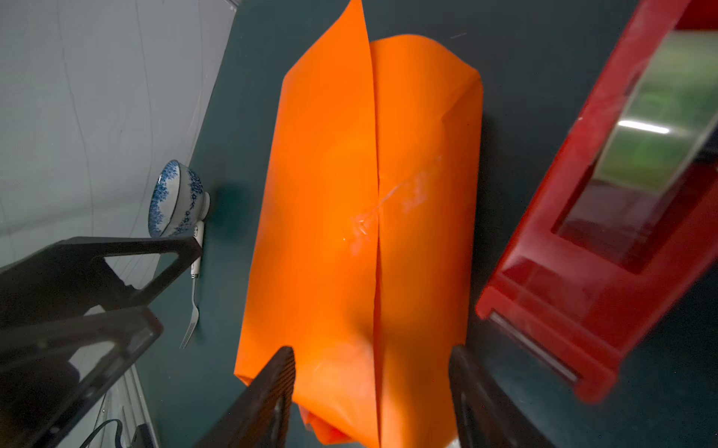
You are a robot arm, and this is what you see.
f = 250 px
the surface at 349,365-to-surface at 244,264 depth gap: 21.4 cm
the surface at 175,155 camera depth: 52.7 cm
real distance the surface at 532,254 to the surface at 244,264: 32.9 cm
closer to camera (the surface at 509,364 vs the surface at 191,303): the surface at 509,364
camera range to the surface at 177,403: 36.6 cm
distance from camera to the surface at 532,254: 10.6 cm
